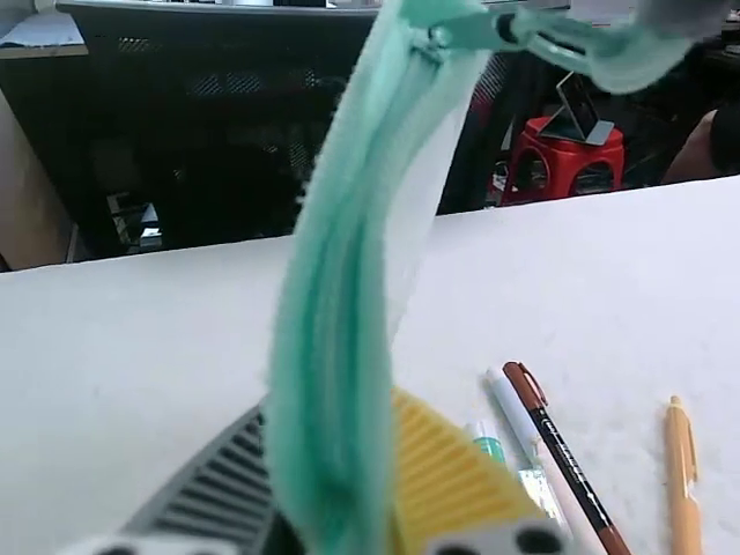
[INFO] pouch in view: yep
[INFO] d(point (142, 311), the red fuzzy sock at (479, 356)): not in this picture
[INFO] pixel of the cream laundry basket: no cream laundry basket in this image
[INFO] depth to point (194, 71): 48.5 cm
